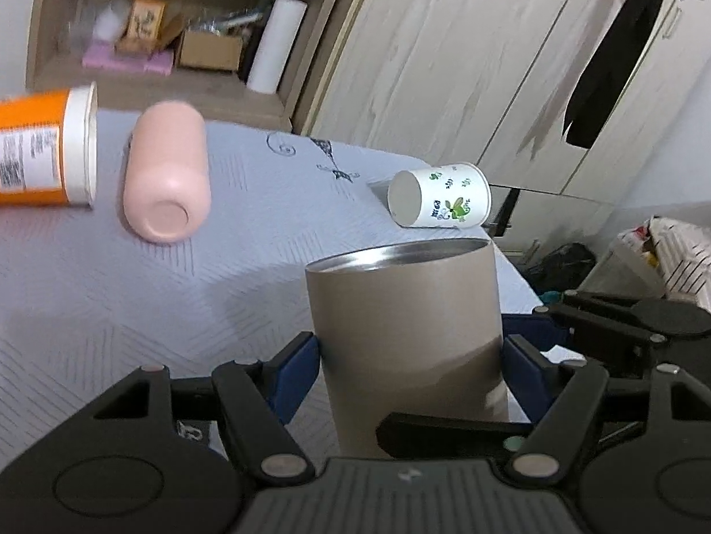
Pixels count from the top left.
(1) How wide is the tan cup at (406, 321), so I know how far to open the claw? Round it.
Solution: approx. 6 cm
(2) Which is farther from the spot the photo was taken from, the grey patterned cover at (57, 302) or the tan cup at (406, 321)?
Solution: the grey patterned cover
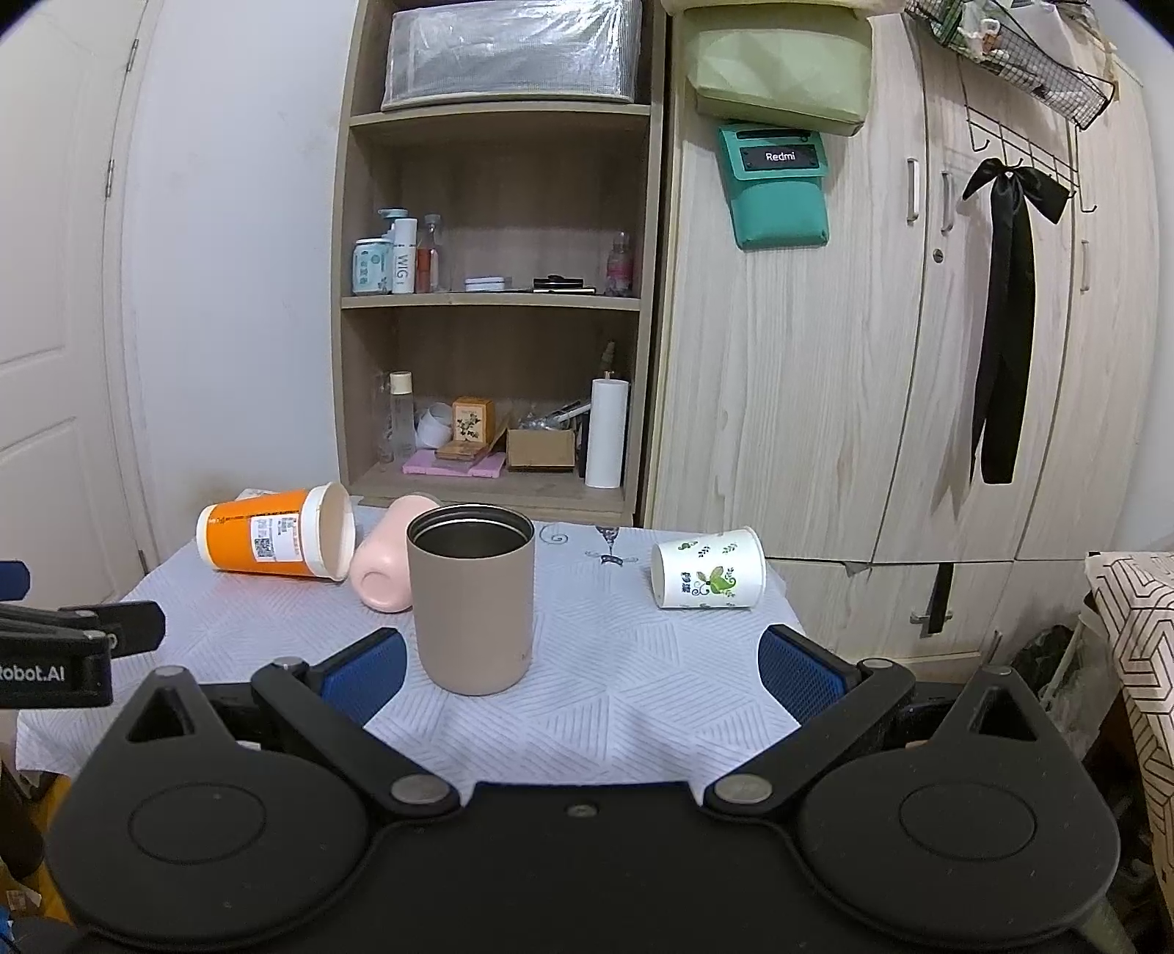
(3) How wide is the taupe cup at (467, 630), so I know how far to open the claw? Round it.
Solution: approx. 7 cm
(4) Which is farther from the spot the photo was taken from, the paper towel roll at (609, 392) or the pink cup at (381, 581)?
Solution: the paper towel roll
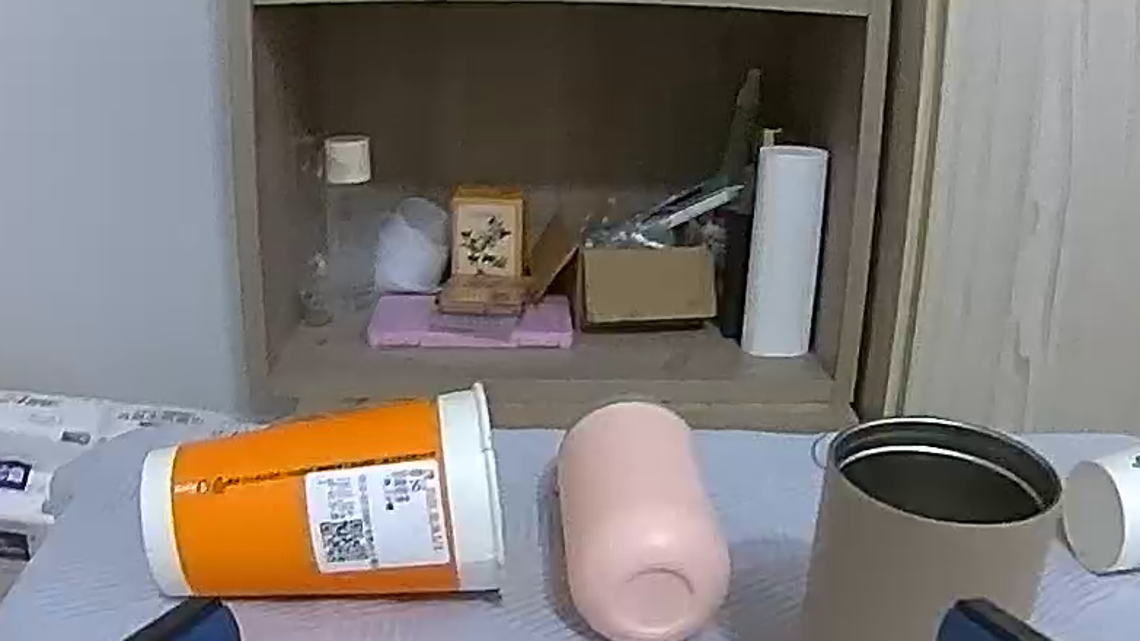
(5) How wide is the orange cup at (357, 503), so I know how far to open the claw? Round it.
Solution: approx. 7 cm
